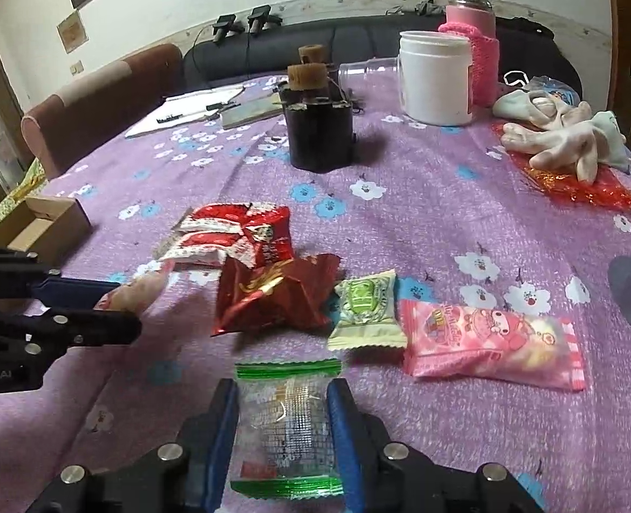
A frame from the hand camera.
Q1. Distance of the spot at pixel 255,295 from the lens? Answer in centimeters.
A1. Looks like 15.4 centimeters.

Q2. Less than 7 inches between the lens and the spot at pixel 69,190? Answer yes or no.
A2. No

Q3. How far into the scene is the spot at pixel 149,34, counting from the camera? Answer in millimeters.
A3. It's about 1539 millimeters away.

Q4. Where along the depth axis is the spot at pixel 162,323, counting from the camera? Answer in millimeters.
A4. Maybe 182 millimeters.

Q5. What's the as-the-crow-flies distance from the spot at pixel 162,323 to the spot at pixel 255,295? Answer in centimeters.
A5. My estimate is 7.3 centimeters.

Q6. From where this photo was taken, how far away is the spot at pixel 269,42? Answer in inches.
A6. The depth is 50.1 inches.

